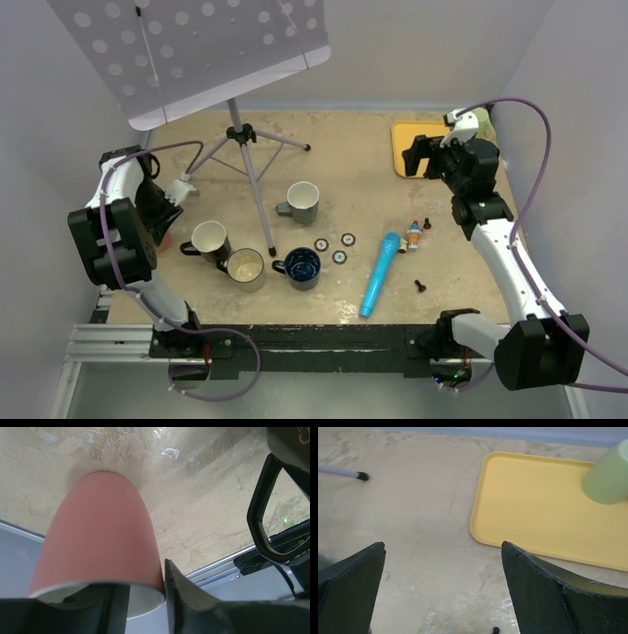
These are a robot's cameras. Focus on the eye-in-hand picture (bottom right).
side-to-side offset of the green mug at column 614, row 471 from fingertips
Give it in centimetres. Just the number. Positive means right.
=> +28.3
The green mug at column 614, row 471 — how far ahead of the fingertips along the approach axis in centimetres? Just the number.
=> 20.9
